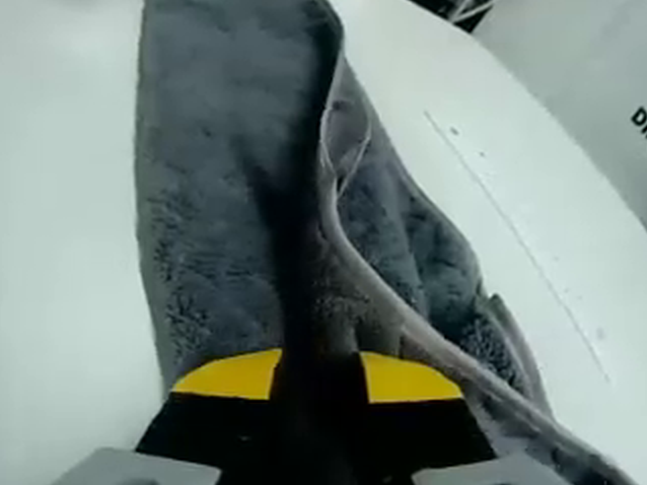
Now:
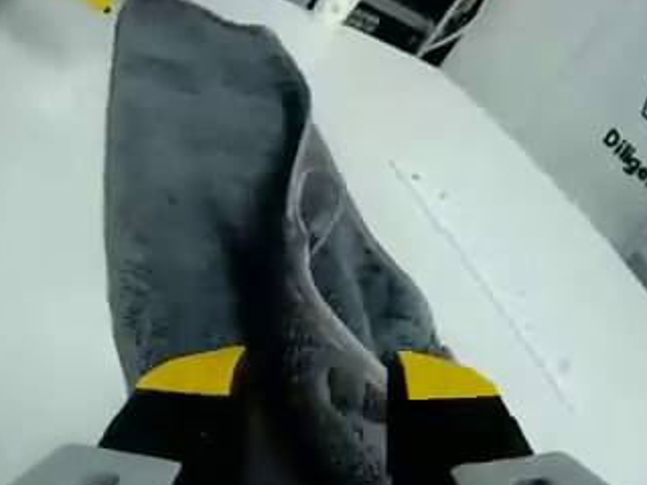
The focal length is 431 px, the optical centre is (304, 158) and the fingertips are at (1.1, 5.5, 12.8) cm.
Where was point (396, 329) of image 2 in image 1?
[444, 276]
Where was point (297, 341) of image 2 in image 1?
[325, 291]
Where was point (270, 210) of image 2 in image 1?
[305, 151]
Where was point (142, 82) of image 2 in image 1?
[176, 17]
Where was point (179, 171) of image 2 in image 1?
[214, 105]
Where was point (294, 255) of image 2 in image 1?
[322, 195]
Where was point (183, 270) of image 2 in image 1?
[218, 203]
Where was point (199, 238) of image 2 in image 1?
[238, 171]
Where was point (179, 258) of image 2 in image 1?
[214, 190]
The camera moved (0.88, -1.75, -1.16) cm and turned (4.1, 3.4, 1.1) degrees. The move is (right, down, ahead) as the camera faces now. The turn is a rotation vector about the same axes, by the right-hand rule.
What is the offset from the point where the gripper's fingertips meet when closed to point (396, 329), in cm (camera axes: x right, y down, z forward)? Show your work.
In image 1: (444, 276)
Lens distortion: large, but it has little effect on this depth
Without the rotation = (444, 276) rotated by (-4.1, -3.4, -1.1) degrees = (421, 305)
Shift in x = 421 - 396 = 25 px
Pixels from centre = 421 - 304 = 117 px
Depth = (focal length * move right - pixels from centre * move ahead) / shift = (431 * 0.88 - 117 * (-1.16)) / 25 = (379.28 - (-135.72)) / 25 = 515 / 25 = 20.6 cm
Right of the camera: about 4.7 cm
Down from the camera: about 8.8 cm
From the fingertips = (right, down, depth) - fingertips = (4.7, 8.8, 20.6) - (1.1, 5.5, 12.8) = (3.6, 3.3, 7.8) cm
Would closing now pinch that exact spot? no
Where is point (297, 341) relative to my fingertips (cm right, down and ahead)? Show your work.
In image 1: (325, 291)
Lens distortion: too large to triangulate
Estimated depth: about 16.4 cm
Right of the camera: about -0.3 cm
Down from the camera: about 7.4 cm
From the fingertips = (right, down, depth) - fingertips = (-0.3, 7.4, 16.4) - (1.1, 5.5, 12.8) = (-1.4, 1.9, 3.6) cm
Would closing now pinch that exact spot? no
